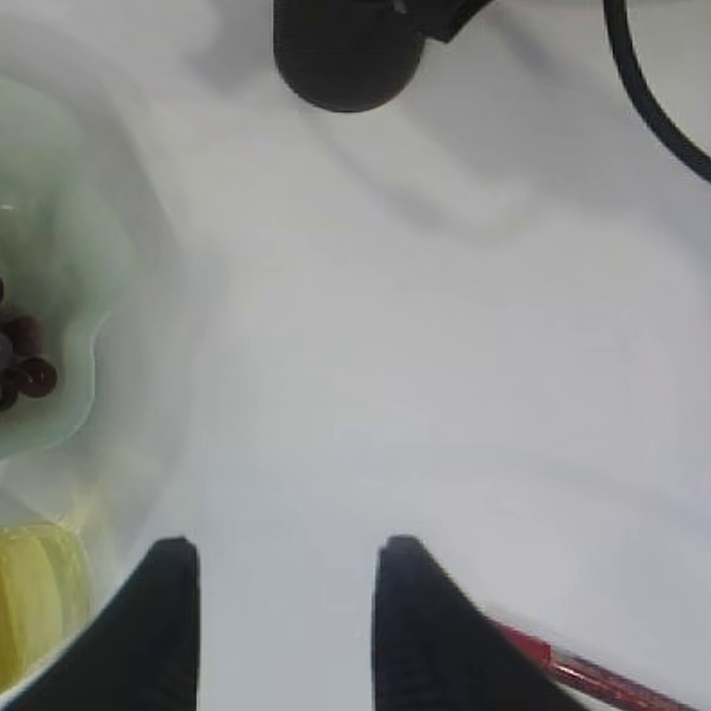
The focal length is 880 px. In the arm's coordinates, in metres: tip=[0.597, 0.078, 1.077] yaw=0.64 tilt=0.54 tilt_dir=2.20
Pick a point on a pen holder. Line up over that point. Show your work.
Pen holder: at (345, 49)
Where the gripper would land: (273, 542)
Gap right in the image ~ 0.032 m
Gap up in the image ~ 0.227 m
Image right, in the arm's axes = (cos(yaw), sin(yaw)) = (cos(0.64), sin(0.64)) = (0.802, 0.597)
Image up, in the arm's axes = (-sin(yaw), cos(yaw)) = (-0.597, 0.802)
Move = gap right * image right + gap up * image up = 0.032 * (0.802, 0.597) + 0.227 * (-0.597, 0.802) = (-0.110, 0.201) m
Target = tip + move = (0.597, 0.078) + (-0.110, 0.201) = (0.487, 0.279) m
Length of the move = sqrt((-0.110)**2 + 0.201**2) = 0.229 m
Already lined up (within 0.02 m)? 0.229 >= 0.02, so no
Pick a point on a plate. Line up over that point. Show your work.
Plate: at (83, 202)
Where the gripper would land: (273, 542)
Gap right in the image ~ -0.091 m
Gap up in the image ~ 0.157 m
Image right, in the arm's axes = (cos(yaw), sin(yaw)) = (cos(0.64), sin(0.64)) = (0.802, 0.597)
Image up, in the arm's axes = (-sin(yaw), cos(yaw)) = (-0.597, 0.802)
Move = gap right * image right + gap up * image up = -0.091 * (0.802, 0.597) + 0.157 * (-0.597, 0.802) = (-0.167, 0.072) m
Target = tip + move = (0.597, 0.078) + (-0.167, 0.072) = (0.430, 0.150) m
Length of the move = sqrt((-0.167)**2 + 0.072**2) = 0.182 m
Already lined up (within 0.02 m)? 0.182 >= 0.02, so no
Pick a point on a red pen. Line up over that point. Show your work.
Red pen: at (618, 688)
Where the gripper would land: (273, 542)
Gap right in the image ~ 0.160 m
Gap up in the image ~ -0.064 m
Image right, in the arm's axes = (cos(yaw), sin(yaw)) = (cos(0.64), sin(0.64)) = (0.802, 0.597)
Image up, in the arm's axes = (-sin(yaw), cos(yaw)) = (-0.597, 0.802)
Move = gap right * image right + gap up * image up = 0.160 * (0.802, 0.597) + (-0.064) * (-0.597, 0.802) = (0.167, 0.044) m
Target = tip + move = (0.597, 0.078) + (0.167, 0.044) = (0.764, 0.122) m
Length of the move = sqrt(0.167**2 + 0.044**2) = 0.173 m
Already lined up (within 0.02 m)? 0.173 >= 0.02, so no
